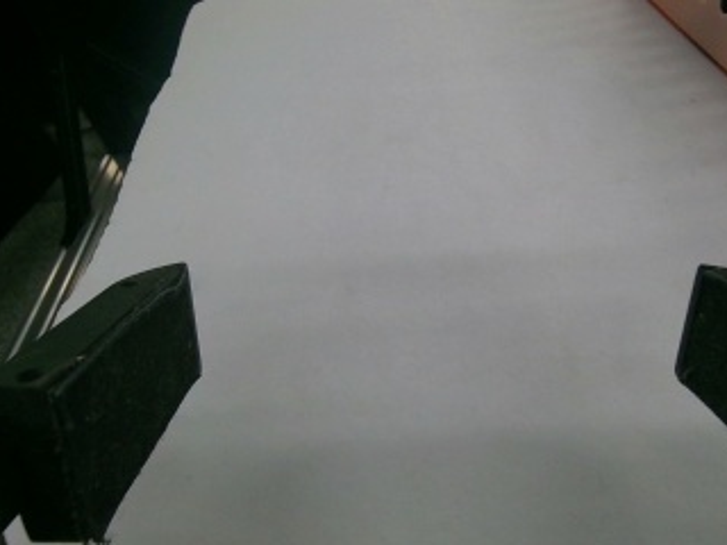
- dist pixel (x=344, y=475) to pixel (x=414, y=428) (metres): 0.022
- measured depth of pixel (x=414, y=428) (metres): 0.133
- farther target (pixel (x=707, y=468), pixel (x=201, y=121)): pixel (x=201, y=121)
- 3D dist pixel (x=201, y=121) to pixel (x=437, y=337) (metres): 0.162
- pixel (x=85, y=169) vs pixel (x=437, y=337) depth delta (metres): 1.095
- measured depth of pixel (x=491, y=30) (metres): 0.266
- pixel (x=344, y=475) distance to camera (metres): 0.127
